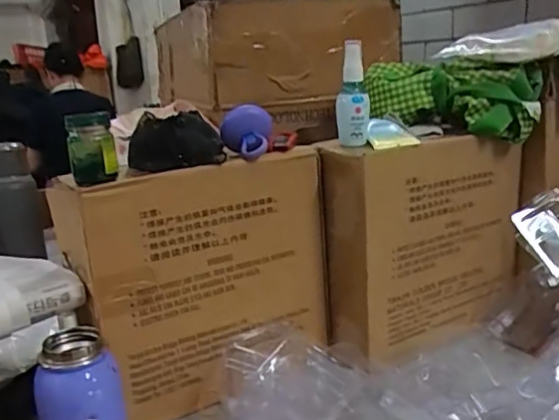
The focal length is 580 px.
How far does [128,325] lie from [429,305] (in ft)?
1.248

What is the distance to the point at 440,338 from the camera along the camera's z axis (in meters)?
0.764

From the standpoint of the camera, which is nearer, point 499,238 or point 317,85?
point 499,238

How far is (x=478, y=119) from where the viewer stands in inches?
28.80

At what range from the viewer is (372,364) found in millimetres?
657

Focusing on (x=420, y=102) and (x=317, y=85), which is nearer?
(x=420, y=102)

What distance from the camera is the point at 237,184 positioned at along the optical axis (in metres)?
0.637

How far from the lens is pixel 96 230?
570mm

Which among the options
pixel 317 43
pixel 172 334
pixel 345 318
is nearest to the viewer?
pixel 172 334

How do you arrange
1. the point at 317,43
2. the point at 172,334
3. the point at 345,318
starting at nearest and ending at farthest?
1. the point at 172,334
2. the point at 345,318
3. the point at 317,43

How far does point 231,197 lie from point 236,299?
122 millimetres

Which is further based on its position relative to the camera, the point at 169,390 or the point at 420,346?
the point at 420,346

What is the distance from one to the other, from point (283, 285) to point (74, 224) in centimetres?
25.2

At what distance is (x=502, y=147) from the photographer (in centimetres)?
75.7

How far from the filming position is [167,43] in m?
1.372

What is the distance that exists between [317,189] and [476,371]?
276 mm

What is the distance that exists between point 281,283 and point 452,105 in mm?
327

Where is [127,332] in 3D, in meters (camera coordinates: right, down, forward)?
(-0.157, 0.127, 0.598)

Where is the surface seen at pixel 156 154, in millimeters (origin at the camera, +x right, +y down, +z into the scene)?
(-127, -57, 597)

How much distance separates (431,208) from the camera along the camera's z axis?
0.713m

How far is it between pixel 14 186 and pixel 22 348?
318 millimetres

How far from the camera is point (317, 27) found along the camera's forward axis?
881 mm

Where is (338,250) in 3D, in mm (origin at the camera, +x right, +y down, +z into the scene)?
(73, 50, 713)
